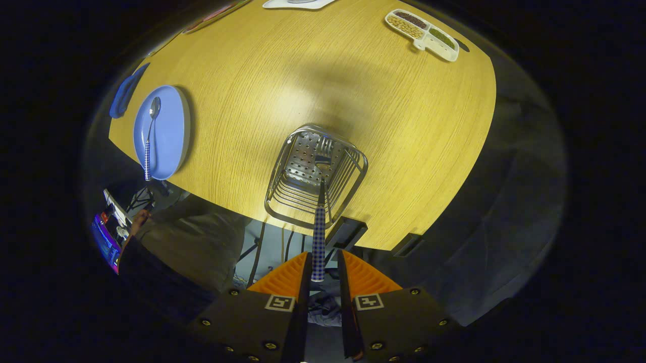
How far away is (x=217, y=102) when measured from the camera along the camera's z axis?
18.1 centimetres

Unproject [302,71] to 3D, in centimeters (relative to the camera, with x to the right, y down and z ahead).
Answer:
(-3.5, -18.6, 17.4)

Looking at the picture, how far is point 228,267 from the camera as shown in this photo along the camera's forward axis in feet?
1.132

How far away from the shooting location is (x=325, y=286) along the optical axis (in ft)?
2.732

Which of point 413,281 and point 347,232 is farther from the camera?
point 413,281

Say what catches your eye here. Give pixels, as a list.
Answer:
- white dish (298, 3)

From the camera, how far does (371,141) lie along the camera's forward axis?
23.0 cm

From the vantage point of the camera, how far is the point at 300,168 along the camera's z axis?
22.9 centimetres

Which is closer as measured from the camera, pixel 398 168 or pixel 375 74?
pixel 375 74

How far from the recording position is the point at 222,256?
34.3cm

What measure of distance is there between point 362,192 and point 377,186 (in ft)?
0.091

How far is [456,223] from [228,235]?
712 mm

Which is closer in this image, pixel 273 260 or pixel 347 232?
pixel 347 232

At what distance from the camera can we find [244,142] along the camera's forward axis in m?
0.219

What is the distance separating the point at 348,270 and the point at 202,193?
30.0 centimetres

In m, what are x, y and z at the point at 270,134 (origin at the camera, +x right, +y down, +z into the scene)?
(-0.081, -0.089, 0.218)

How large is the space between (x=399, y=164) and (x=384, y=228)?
158 mm

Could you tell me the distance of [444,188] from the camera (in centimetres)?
27.9
